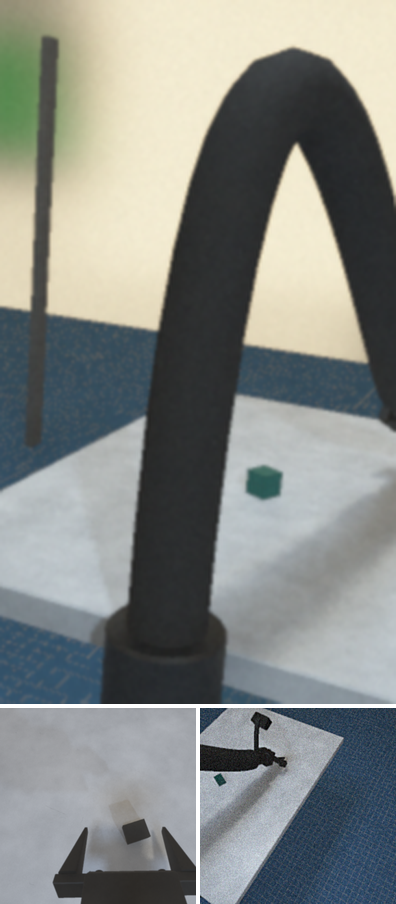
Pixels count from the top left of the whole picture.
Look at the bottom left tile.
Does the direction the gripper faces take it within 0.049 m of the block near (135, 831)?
yes
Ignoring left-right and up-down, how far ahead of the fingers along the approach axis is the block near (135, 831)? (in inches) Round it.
Around 1 in to go.
